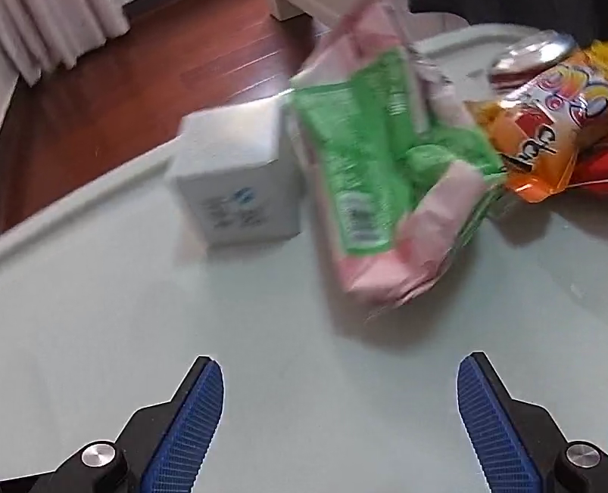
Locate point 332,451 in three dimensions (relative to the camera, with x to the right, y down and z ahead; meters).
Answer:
(0.012, 0.093, 0.196)

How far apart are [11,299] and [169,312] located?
0.158 m

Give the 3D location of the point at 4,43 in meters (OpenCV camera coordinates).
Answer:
(-1.177, -0.780, 1.405)

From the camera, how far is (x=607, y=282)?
209 millimetres

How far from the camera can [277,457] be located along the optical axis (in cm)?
20.1

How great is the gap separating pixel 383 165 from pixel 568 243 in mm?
114

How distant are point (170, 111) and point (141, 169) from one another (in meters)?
0.897

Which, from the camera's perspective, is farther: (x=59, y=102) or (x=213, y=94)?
(x=59, y=102)

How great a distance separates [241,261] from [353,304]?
7.7cm

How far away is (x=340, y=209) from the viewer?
23.3 cm

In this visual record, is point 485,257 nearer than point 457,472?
No

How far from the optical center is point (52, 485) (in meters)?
0.066

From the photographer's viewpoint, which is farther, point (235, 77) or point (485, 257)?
point (235, 77)

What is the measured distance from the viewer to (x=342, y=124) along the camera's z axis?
10.31 inches

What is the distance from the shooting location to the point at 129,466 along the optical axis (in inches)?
2.98

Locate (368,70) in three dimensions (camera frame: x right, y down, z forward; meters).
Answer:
(0.037, -0.106, 0.265)

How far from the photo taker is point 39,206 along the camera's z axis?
3.514 ft

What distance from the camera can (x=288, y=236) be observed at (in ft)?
0.920

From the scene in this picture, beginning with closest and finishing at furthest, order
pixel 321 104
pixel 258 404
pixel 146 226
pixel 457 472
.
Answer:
pixel 457 472 → pixel 258 404 → pixel 321 104 → pixel 146 226

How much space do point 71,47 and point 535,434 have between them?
1953mm

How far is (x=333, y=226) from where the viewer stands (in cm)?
23.0

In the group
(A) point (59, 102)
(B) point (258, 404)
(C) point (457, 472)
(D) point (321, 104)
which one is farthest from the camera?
(A) point (59, 102)

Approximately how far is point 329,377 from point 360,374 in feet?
0.049
